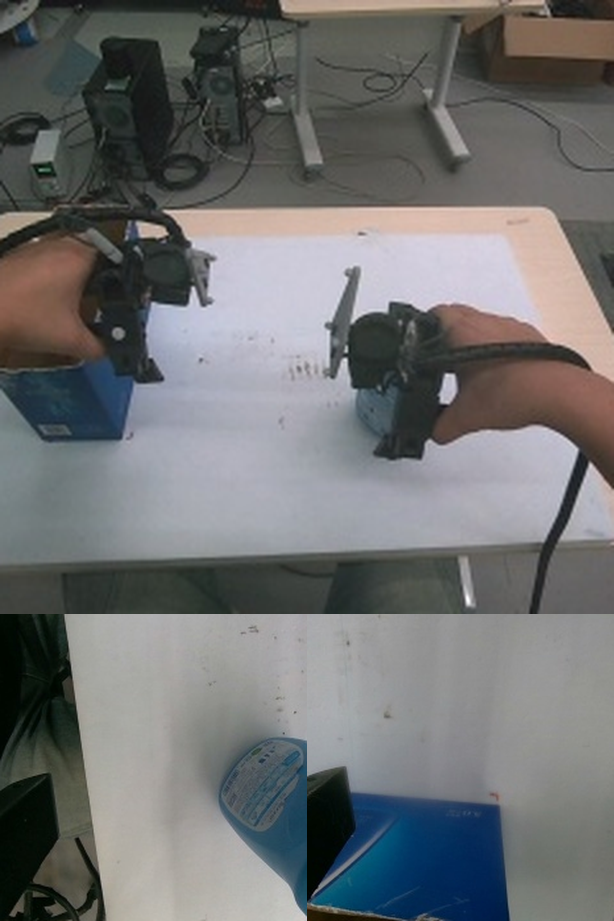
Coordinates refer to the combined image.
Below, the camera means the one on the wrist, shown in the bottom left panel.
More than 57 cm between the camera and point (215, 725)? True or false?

false

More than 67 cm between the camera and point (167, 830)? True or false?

false

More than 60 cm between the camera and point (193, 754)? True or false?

false

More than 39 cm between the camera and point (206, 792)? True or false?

false

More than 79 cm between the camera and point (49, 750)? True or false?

false

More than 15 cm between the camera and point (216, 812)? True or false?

true

